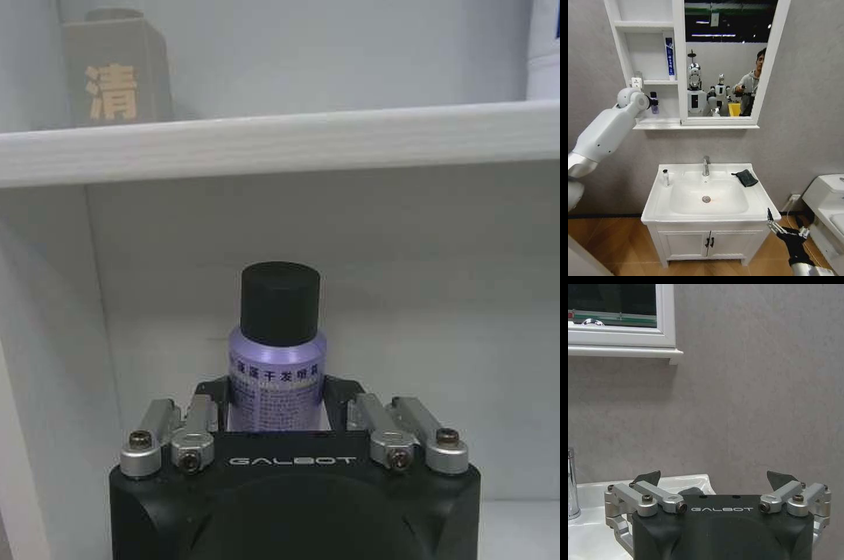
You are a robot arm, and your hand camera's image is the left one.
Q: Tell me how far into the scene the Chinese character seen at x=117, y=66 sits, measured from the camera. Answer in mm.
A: 156 mm
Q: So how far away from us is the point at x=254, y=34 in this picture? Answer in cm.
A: 20.2 cm
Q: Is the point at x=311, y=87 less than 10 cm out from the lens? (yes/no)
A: no
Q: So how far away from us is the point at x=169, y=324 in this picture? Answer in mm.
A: 239 mm
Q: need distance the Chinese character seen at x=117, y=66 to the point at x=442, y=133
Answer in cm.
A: 11.1 cm
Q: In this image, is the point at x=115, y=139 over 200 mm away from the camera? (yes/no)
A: no
